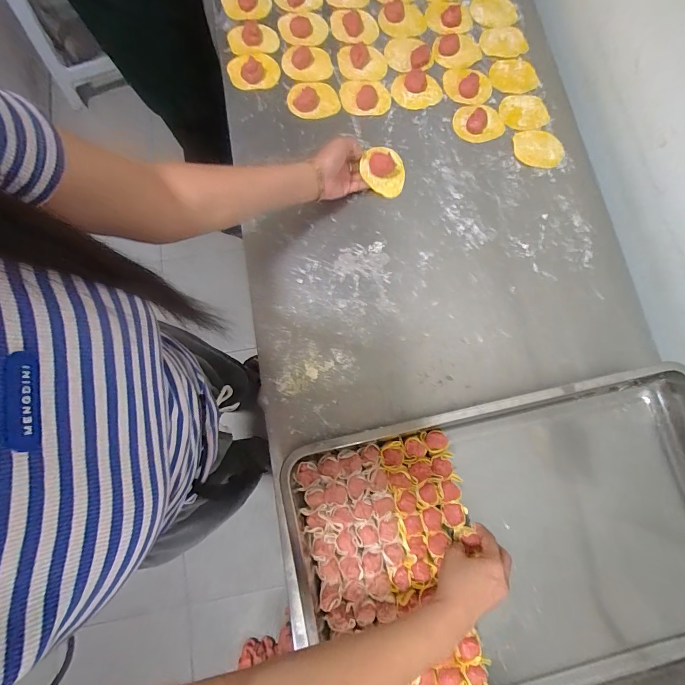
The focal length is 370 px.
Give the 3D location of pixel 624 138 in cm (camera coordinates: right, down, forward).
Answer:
(45.5, -32.9, 58.4)

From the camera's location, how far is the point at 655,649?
0.477 meters

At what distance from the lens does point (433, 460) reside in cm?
49.0

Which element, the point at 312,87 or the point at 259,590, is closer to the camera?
the point at 312,87

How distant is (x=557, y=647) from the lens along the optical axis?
1.572 ft

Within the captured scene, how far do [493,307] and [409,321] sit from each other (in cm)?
13.1

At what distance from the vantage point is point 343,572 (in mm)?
463

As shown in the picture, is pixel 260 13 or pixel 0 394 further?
pixel 260 13

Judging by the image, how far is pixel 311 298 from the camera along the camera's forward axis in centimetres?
56.5

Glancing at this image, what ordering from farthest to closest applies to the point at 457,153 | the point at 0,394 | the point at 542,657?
1. the point at 457,153
2. the point at 542,657
3. the point at 0,394

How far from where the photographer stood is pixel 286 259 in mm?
575

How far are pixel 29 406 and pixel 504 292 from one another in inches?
22.40

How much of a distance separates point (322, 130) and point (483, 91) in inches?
11.63

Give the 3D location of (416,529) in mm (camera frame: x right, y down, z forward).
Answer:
(95, 241, 473)

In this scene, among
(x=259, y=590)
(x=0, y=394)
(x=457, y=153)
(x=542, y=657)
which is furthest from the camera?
(x=259, y=590)

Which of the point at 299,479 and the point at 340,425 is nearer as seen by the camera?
the point at 299,479

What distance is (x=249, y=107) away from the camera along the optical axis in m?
0.630

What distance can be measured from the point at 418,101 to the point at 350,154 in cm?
20.6

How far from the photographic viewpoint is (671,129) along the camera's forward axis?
522 millimetres

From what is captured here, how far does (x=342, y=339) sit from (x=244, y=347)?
0.828 meters

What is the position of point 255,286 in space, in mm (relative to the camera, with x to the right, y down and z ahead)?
(-132, -85, 562)

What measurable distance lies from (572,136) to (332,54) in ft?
1.470

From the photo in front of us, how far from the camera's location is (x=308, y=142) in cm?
61.8
